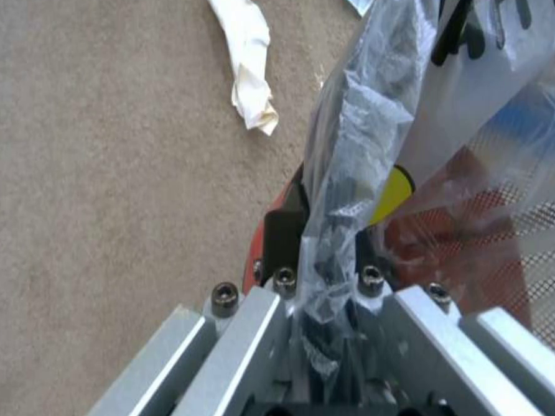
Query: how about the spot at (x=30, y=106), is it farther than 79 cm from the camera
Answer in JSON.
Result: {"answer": false}
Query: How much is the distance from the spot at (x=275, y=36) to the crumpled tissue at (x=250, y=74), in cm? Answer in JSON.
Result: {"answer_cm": 11.3}
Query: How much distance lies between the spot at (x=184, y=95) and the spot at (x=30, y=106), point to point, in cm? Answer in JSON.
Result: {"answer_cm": 20.9}
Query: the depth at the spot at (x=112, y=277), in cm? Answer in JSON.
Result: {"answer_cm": 38.2}
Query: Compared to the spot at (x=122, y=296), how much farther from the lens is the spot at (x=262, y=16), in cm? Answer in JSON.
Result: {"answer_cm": 15.5}
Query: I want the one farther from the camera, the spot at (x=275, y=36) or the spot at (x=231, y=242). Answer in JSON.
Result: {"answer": "spot at (x=275, y=36)"}
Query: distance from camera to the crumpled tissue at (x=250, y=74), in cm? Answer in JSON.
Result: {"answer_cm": 48.0}
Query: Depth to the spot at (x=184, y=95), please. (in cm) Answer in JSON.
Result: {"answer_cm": 48.0}
